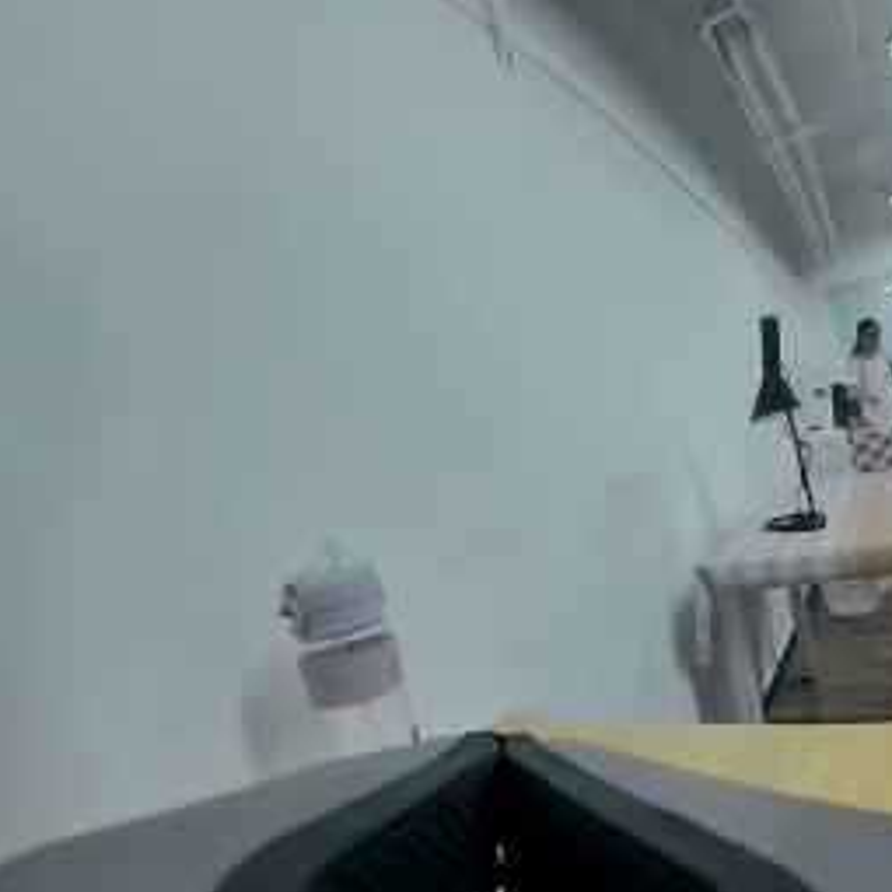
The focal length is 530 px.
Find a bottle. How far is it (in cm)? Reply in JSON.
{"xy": [334, 606], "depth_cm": 39.8}
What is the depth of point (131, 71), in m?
0.453
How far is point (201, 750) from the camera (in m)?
0.416
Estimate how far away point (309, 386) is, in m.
0.584
